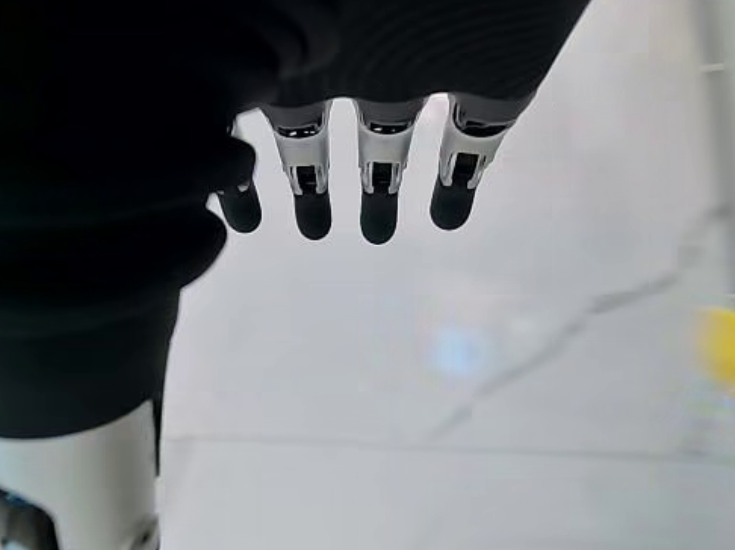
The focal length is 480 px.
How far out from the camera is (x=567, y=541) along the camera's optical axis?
1.698 feet

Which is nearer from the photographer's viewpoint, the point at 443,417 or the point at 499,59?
the point at 499,59

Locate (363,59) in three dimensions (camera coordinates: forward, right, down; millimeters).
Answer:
(78, -1, -34)

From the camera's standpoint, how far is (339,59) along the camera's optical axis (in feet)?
0.252

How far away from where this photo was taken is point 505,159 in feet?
1.895

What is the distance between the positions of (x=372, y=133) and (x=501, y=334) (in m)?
0.468

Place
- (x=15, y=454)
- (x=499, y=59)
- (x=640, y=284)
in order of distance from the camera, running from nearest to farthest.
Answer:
(x=15, y=454)
(x=499, y=59)
(x=640, y=284)

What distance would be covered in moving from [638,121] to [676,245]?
137 millimetres

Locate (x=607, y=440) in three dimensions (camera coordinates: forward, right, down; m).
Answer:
(0.542, 0.263, 0.184)

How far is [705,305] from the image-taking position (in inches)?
20.60

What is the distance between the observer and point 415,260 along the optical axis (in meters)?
0.580

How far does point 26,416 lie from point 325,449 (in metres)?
0.533

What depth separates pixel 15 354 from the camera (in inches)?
2.08

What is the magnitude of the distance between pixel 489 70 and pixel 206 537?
0.622m

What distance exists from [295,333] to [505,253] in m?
0.270

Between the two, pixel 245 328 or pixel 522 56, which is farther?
pixel 245 328

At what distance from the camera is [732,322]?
21.7 centimetres

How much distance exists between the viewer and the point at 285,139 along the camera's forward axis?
133 mm

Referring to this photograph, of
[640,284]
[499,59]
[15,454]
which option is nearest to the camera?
[15,454]

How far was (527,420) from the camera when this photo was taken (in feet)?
1.807

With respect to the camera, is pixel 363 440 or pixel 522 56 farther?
pixel 363 440

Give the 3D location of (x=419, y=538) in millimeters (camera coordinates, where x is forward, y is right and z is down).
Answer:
(540, 59, 302)

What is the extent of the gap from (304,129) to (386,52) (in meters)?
0.051
